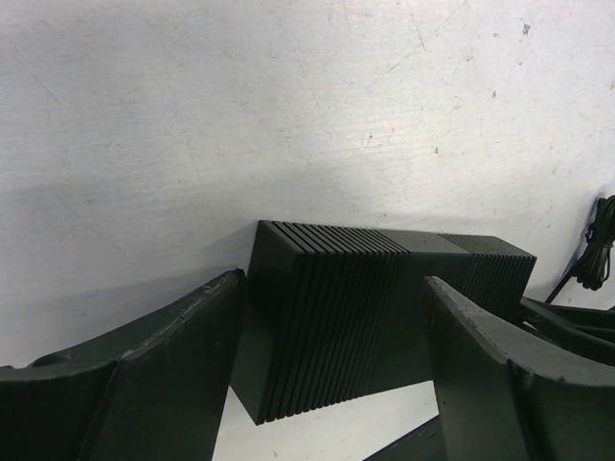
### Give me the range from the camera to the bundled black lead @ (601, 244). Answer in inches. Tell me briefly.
About 10.3 inches.

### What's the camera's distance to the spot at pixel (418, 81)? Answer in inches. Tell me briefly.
It's about 6.4 inches away.

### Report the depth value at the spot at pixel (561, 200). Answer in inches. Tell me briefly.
I'd estimate 9.6 inches.

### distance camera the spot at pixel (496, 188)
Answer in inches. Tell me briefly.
Roughly 8.2 inches.

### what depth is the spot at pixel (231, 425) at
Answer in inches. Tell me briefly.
Estimated at 7.0 inches.

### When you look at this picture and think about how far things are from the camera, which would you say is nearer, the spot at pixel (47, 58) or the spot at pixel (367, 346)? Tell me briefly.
The spot at pixel (47, 58) is in front.

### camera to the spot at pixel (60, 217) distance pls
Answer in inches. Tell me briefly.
Somewhere near 4.7 inches.

